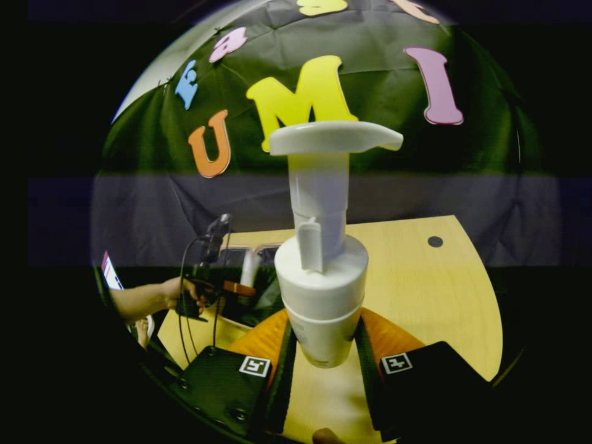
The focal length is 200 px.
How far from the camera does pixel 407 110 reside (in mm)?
502

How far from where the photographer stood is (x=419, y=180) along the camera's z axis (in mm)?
644

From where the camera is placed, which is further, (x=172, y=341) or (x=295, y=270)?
(x=172, y=341)

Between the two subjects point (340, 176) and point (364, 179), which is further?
point (364, 179)

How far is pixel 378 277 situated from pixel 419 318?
18.4 centimetres

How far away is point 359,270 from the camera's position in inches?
2.92

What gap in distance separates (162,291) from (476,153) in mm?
1051

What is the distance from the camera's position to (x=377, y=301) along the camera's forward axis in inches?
17.44

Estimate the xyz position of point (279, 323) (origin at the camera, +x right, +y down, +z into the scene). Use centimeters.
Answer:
(-1.2, 7.0, 11.1)

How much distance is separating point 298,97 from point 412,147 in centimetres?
44.5

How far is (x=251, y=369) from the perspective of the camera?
0.200 ft

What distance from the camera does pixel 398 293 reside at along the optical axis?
44.0cm

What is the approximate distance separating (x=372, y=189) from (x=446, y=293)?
49.5 cm

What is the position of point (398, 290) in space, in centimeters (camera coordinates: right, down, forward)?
(26.3, 19.7, 45.0)

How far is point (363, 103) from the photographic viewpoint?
0.541m

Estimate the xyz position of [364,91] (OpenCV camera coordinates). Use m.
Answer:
(0.204, -0.498, 0.511)

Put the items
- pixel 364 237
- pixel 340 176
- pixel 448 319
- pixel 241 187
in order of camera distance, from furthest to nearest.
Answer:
pixel 241 187 → pixel 364 237 → pixel 448 319 → pixel 340 176

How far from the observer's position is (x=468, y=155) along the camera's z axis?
0.516 meters

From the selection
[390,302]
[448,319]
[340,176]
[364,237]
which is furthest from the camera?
[364,237]

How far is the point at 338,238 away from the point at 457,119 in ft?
2.555

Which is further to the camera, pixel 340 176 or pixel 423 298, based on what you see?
pixel 423 298

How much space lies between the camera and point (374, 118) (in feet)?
1.840

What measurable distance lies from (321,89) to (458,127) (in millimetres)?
505
